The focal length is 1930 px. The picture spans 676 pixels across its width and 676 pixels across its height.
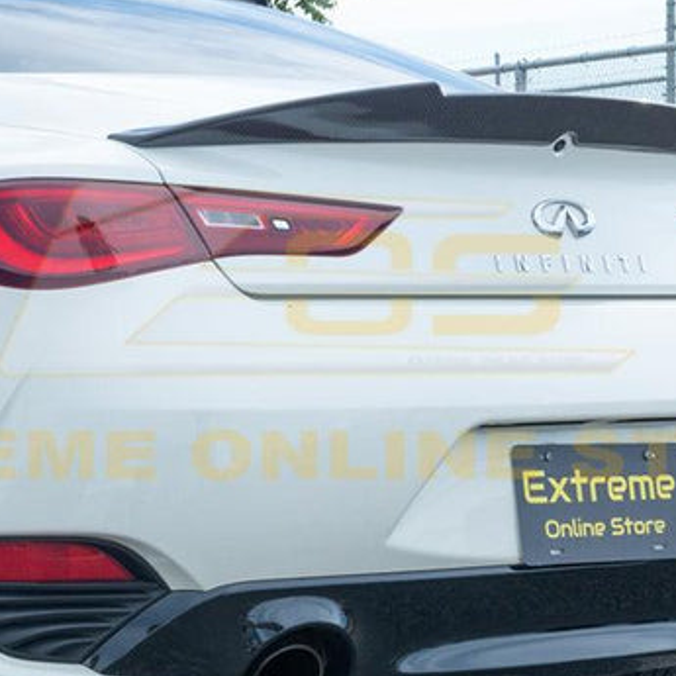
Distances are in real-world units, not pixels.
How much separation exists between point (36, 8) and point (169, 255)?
1114mm

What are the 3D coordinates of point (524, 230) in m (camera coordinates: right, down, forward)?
(0.28, -0.16, 2.92)

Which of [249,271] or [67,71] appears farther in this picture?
[67,71]

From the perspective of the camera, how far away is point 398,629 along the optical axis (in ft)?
9.03

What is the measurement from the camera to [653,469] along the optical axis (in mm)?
2931

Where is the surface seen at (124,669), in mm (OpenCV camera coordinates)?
(-292, 453, 2643)

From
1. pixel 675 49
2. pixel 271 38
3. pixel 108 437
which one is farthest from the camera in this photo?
pixel 675 49

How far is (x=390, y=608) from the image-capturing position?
8.96 ft

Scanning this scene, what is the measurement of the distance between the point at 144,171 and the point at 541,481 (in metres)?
0.73

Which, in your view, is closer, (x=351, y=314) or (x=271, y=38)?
(x=351, y=314)

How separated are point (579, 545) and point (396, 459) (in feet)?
1.16

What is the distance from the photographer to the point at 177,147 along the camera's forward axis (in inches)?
108

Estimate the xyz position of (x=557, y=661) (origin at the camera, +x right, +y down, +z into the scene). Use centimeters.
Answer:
(33, 48, 288)

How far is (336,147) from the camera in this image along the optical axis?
282cm

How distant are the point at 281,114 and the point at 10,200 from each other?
1.34ft

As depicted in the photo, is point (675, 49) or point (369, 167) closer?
point (369, 167)

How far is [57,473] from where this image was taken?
2.58 meters

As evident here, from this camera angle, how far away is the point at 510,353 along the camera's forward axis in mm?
2815

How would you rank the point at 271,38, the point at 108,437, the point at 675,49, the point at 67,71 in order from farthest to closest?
the point at 675,49
the point at 271,38
the point at 67,71
the point at 108,437

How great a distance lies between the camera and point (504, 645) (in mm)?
2861

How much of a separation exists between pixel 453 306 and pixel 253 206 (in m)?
0.33

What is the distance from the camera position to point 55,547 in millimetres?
2605

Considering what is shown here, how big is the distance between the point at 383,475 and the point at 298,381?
0.18m
